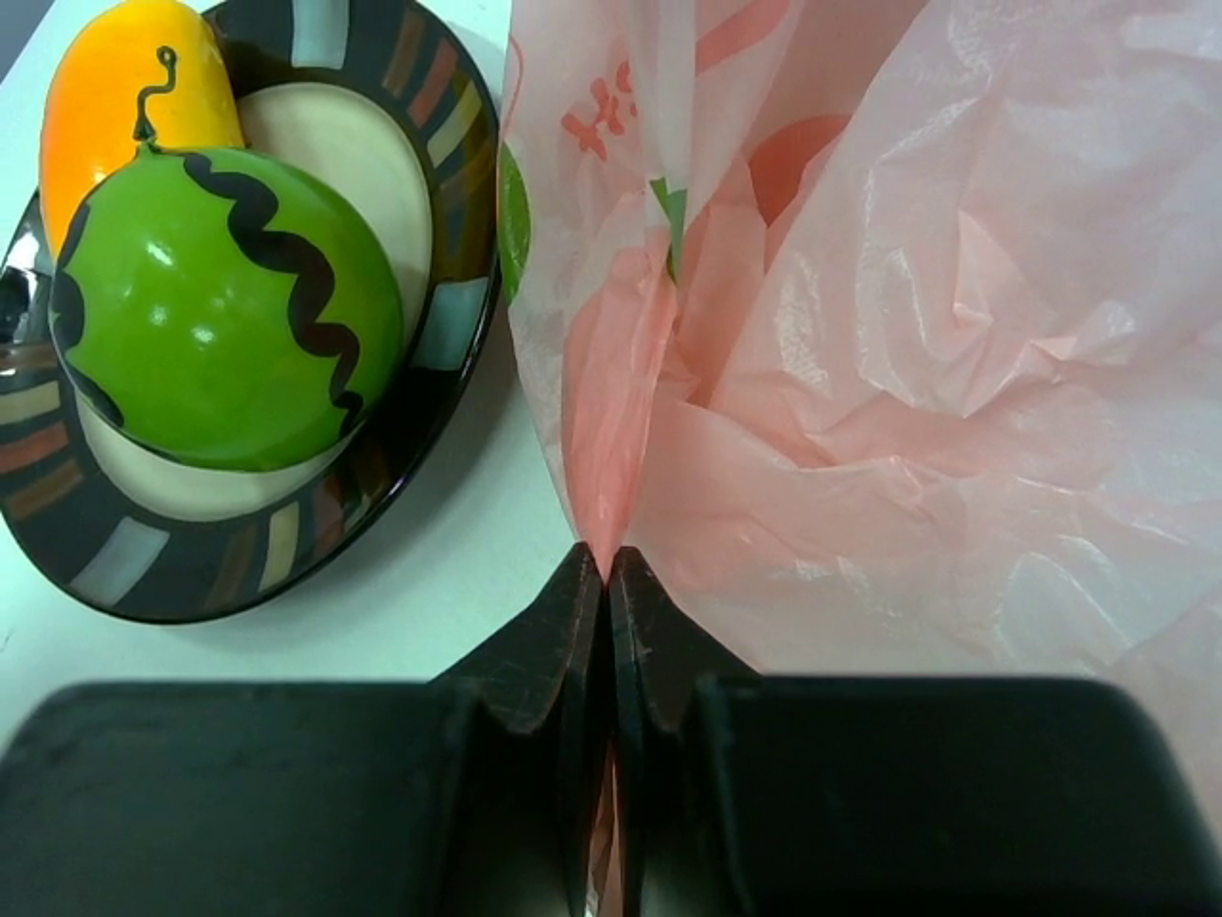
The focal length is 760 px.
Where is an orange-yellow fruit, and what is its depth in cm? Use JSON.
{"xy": [121, 88], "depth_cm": 22.5}
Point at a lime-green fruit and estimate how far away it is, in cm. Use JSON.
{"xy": [220, 316], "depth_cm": 16.1}
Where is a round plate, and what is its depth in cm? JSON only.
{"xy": [411, 411], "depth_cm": 20.7}
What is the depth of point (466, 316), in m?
0.204
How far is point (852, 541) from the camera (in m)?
0.180
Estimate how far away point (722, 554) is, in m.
0.188
